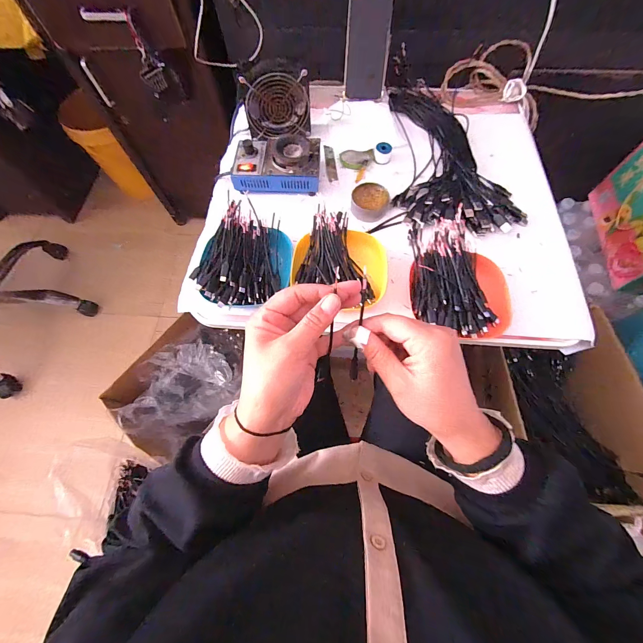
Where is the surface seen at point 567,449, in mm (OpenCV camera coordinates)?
(480, 251, 583)

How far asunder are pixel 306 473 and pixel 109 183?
4.512 ft

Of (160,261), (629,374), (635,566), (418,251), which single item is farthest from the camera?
(160,261)

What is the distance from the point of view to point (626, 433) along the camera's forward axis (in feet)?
1.968

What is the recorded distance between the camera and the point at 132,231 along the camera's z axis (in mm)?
1153

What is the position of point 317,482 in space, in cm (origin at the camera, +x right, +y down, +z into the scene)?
(-0.4, 18.3, 33.9)

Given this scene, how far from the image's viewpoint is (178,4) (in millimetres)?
569

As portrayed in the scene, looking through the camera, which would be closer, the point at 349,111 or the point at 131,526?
the point at 131,526

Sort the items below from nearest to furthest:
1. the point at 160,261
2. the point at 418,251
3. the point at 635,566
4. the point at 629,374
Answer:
1. the point at 635,566
2. the point at 418,251
3. the point at 629,374
4. the point at 160,261

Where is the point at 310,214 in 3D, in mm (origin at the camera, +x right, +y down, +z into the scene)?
(-18, -171, 478)

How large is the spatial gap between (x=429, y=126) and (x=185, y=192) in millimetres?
709

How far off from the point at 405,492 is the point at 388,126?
61.6 cm

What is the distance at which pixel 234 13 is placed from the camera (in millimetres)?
568

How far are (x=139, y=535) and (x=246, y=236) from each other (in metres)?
0.377

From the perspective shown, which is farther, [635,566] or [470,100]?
[470,100]

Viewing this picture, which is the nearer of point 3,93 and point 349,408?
point 349,408

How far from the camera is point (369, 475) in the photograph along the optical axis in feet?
1.092

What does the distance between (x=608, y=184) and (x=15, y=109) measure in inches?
61.27

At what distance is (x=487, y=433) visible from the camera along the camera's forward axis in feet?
0.790

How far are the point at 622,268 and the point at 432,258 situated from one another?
65.0cm

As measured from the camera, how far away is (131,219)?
1156mm

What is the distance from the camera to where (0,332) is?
0.880 meters

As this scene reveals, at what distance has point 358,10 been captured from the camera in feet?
1.725
